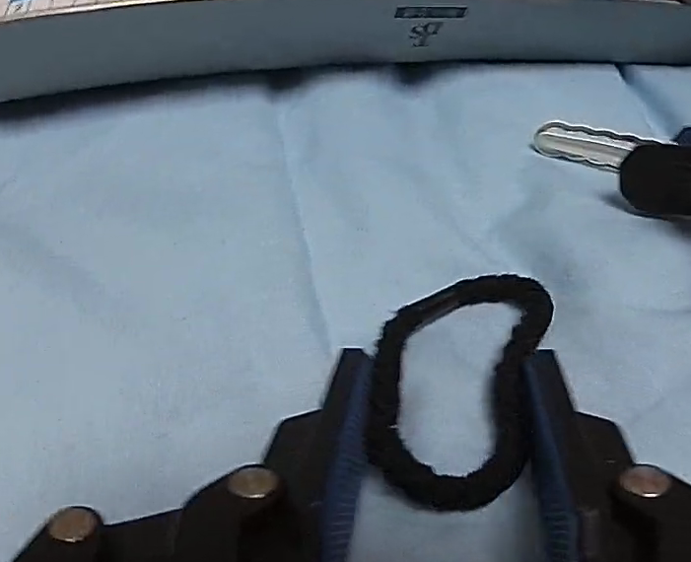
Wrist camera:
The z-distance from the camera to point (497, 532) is 9.2cm.
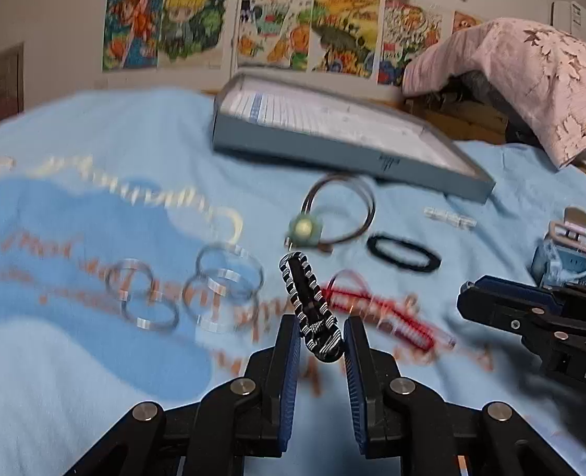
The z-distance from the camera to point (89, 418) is 8.1cm.
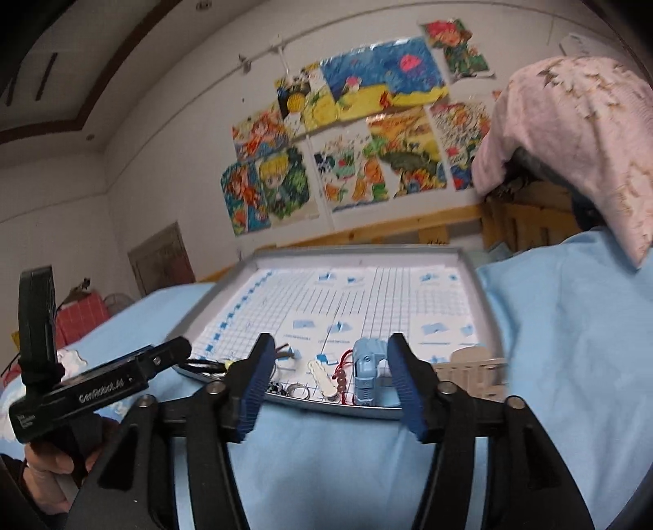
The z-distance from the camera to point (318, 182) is 105.6cm.
